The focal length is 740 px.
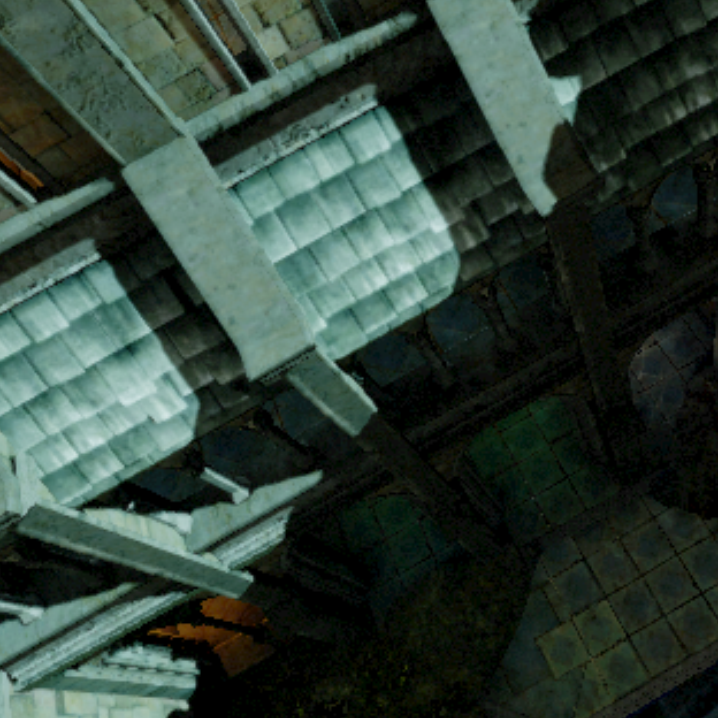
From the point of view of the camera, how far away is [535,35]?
7.11m

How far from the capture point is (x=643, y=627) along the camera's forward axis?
13595mm

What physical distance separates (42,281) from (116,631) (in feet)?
19.4

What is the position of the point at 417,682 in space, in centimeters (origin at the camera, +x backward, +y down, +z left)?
(-1464, 610, -123)

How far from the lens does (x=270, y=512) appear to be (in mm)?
10677

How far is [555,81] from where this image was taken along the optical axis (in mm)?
7254

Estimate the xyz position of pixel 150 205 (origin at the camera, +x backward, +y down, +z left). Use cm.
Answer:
(-705, -144, 186)

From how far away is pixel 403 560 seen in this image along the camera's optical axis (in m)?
15.8

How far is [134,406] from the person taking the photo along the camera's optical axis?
8301 millimetres

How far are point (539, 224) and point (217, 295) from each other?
3.42m

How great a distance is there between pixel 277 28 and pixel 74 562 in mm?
7379

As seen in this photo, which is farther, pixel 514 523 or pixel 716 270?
pixel 514 523

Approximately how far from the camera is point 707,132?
24.4 feet

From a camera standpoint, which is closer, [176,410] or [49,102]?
[49,102]

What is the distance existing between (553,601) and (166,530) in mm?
7853

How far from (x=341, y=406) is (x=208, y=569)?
3.66 m

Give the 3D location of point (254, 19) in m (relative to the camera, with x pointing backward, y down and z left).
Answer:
(-6.43, -2.99, 0.89)

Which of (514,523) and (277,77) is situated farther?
(514,523)

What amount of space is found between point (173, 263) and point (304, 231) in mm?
1355

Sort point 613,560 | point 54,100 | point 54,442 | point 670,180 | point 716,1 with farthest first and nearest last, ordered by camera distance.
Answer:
1. point 613,560
2. point 670,180
3. point 54,442
4. point 716,1
5. point 54,100

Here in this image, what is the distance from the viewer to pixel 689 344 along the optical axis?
49.8 ft

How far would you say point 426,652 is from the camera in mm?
14733

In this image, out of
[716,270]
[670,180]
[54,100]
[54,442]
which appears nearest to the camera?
[54,100]
